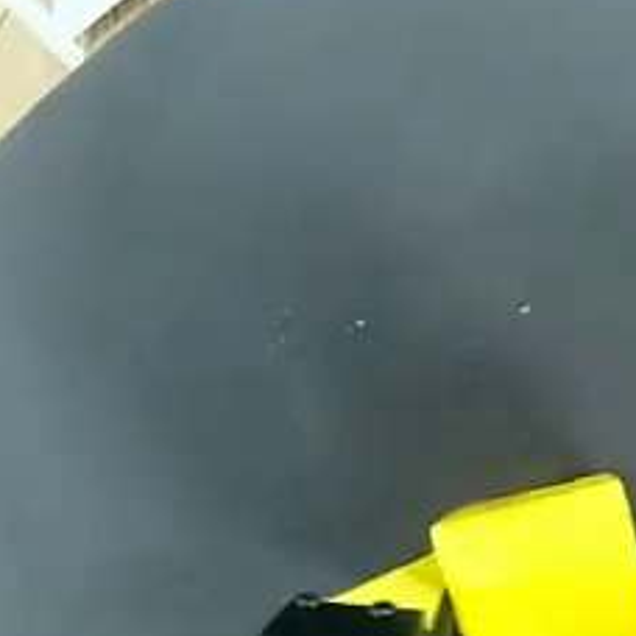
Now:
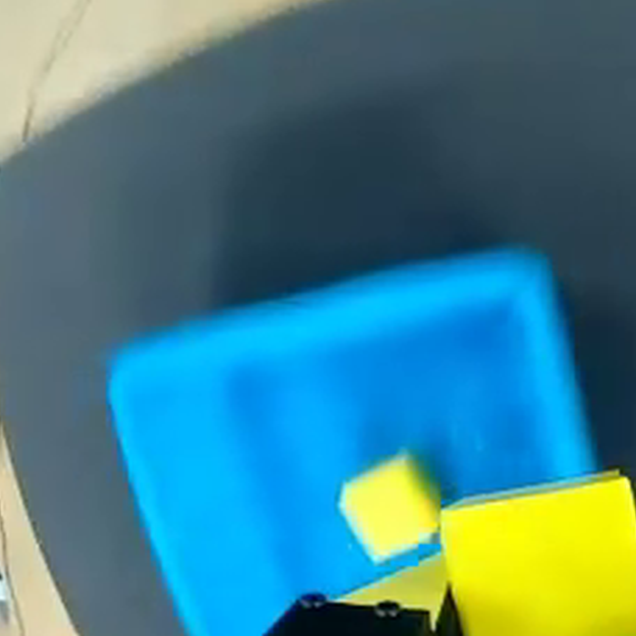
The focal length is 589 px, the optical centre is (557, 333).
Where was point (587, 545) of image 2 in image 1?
moved
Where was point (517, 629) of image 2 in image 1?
moved
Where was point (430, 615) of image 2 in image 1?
on the gripper
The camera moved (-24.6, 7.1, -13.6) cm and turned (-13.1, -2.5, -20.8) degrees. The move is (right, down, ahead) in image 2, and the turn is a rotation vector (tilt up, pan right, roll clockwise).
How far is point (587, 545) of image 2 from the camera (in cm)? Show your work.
Match in image 1: it moved, so can't triangulate
Depth by eye: about 10.2 cm
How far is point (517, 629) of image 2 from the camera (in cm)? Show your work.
Match in image 1: it moved, so can't triangulate
Depth by eye: about 10.0 cm
